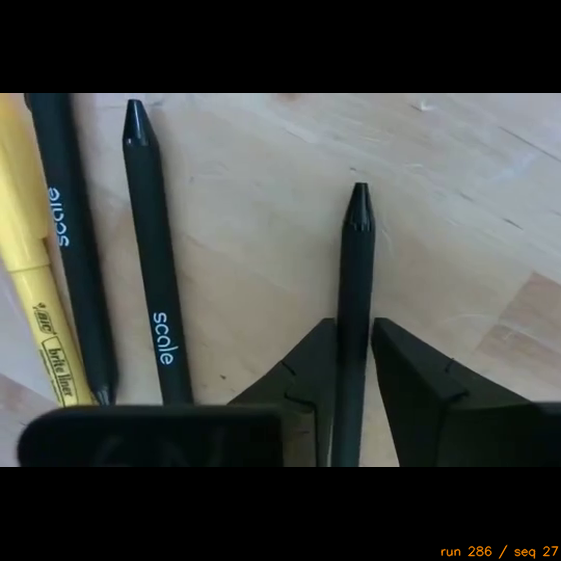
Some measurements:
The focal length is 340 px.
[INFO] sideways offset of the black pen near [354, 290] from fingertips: 0.3cm to the left
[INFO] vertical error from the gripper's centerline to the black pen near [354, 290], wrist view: 1.6cm up
